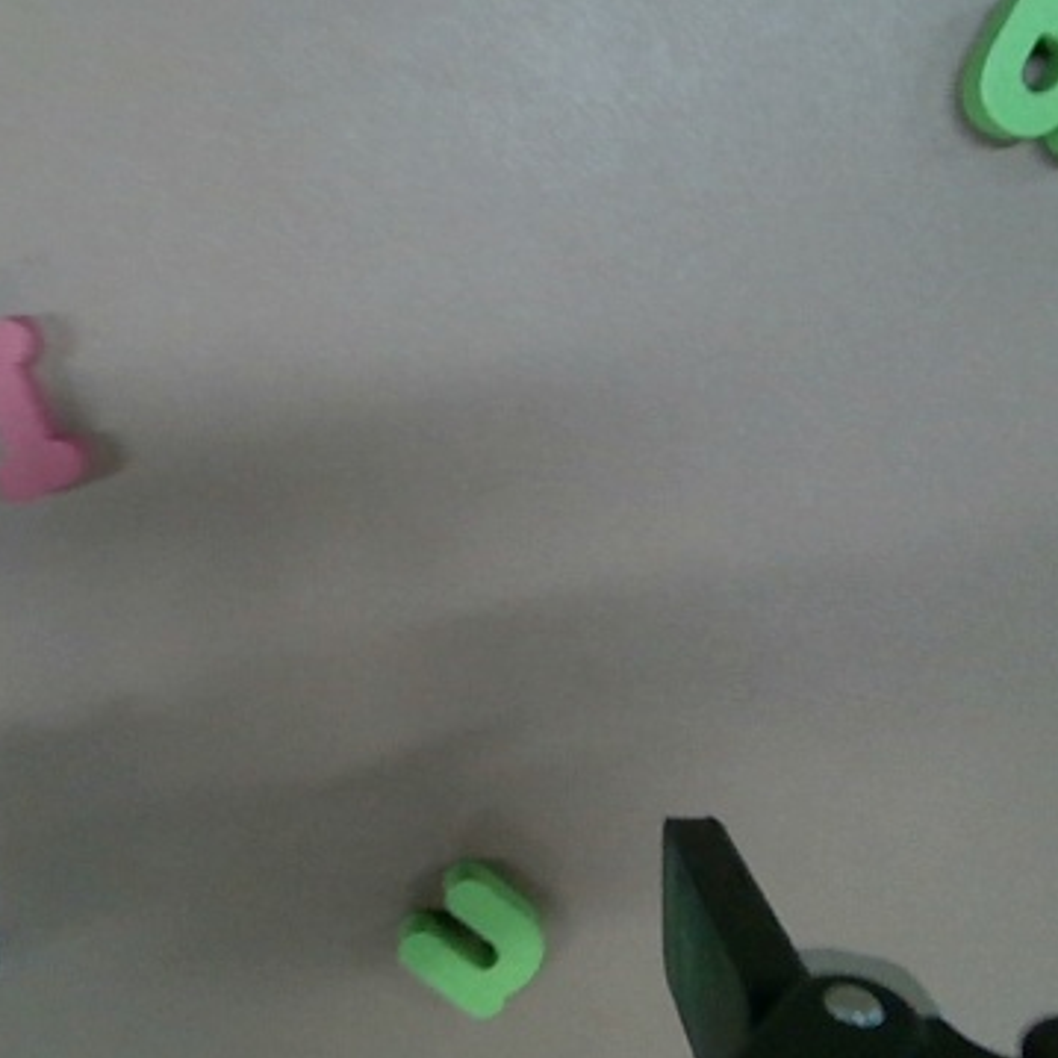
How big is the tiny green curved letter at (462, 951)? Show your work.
True size ≈ 2.7 cm
Endpoints: (429, 985), (521, 893)
Apparent size = sqrt((521 - 429)^2 + (985 - 893)^2) = 130 px
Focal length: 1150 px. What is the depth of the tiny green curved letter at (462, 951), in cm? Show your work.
Depth = focal length * true size / apparent size = 1150 * 2.7 / 130 = 23.9 cm
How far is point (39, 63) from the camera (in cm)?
20.7
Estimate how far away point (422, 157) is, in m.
0.21
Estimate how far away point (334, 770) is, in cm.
22.5
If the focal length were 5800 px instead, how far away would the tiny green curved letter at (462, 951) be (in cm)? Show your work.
Depth = focal length * true size / apparent size = 5800 * 2.7 / 130 = 120.5 cm
